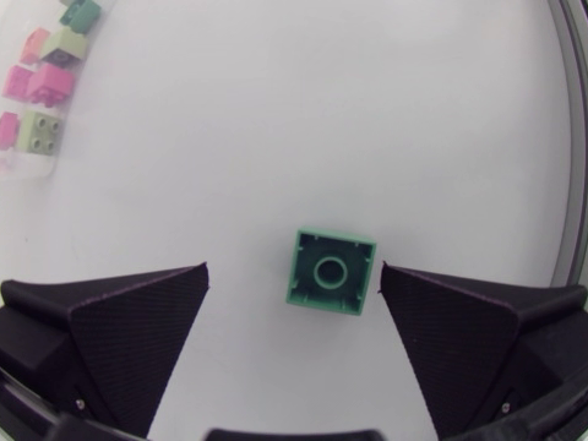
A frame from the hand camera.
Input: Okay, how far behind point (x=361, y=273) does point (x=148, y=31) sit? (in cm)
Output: 2.9
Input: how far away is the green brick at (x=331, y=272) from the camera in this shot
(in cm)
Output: 11.1
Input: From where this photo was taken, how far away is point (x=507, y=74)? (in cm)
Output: 10.7
